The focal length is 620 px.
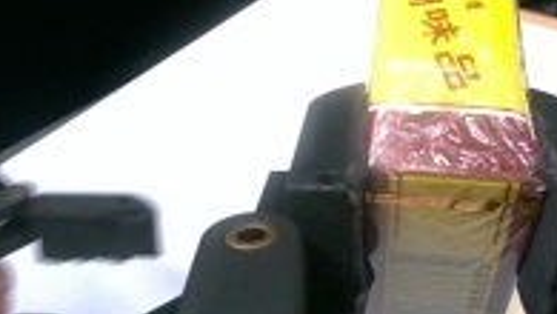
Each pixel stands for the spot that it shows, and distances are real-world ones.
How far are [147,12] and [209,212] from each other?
36.44 inches

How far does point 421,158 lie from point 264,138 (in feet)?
1.247

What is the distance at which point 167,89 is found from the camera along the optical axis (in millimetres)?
520

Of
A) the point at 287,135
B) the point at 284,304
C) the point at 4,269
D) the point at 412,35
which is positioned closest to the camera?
the point at 284,304

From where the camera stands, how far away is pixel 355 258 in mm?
74

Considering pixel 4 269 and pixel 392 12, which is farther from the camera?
pixel 4 269

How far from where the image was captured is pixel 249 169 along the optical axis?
1.407 ft

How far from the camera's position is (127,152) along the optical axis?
1.541 ft

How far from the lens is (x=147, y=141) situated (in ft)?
1.557

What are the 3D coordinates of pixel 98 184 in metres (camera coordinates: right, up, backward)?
(-0.120, -0.017, -0.449)

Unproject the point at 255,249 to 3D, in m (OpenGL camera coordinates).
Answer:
(-0.002, -0.009, -0.066)

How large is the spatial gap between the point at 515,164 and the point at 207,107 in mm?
431

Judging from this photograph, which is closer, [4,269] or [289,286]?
[289,286]

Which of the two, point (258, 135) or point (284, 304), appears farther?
point (258, 135)

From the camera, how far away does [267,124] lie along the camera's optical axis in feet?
1.513

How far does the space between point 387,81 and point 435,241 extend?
0.070ft

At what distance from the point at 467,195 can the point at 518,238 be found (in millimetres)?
12

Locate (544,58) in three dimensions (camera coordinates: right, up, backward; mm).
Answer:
(204, 75, -449)

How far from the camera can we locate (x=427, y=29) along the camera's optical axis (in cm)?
8.1

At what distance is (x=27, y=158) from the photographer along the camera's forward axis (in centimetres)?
48.7

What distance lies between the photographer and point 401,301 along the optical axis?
89 mm

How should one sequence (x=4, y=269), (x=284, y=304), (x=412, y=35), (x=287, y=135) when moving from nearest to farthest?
(x=284, y=304) → (x=412, y=35) → (x=4, y=269) → (x=287, y=135)
